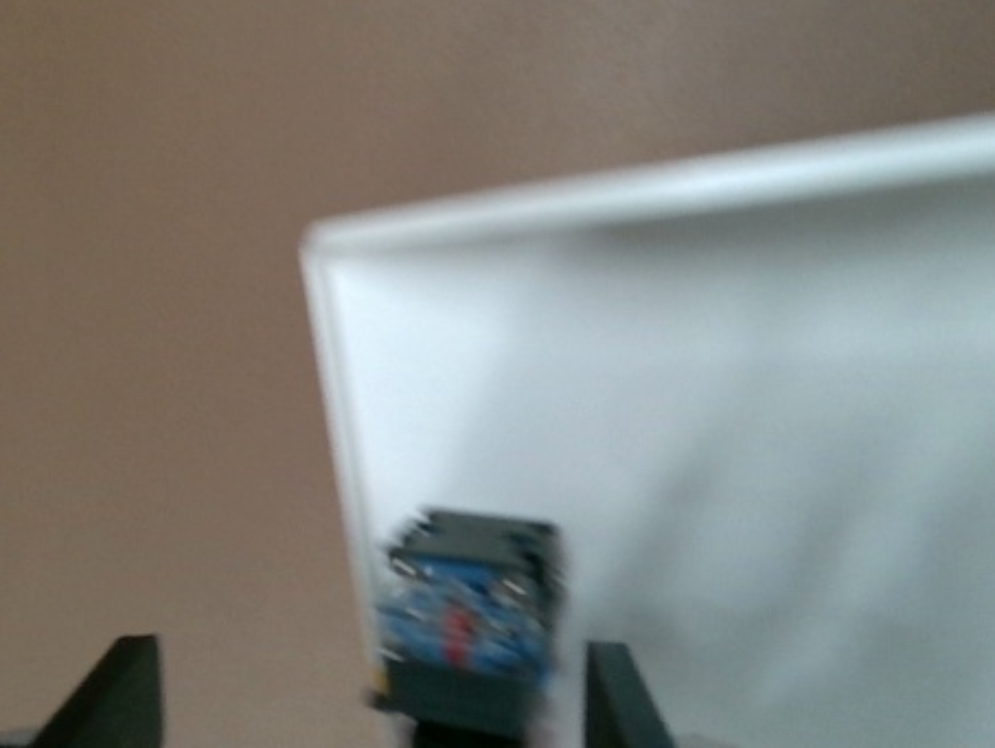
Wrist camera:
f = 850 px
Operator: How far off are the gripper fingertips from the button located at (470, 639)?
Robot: ~2.6 cm
